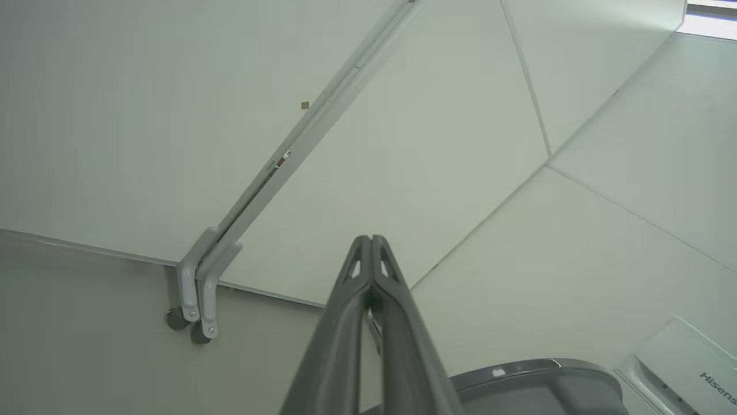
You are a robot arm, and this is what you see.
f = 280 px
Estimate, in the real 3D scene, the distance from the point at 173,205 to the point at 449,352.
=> 1058 mm
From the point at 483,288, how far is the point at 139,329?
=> 1097 mm
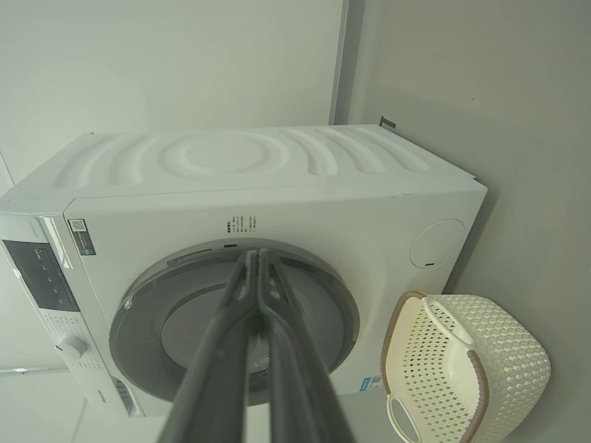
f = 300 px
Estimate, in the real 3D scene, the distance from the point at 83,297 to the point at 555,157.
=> 739 mm
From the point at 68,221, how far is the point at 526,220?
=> 680 mm
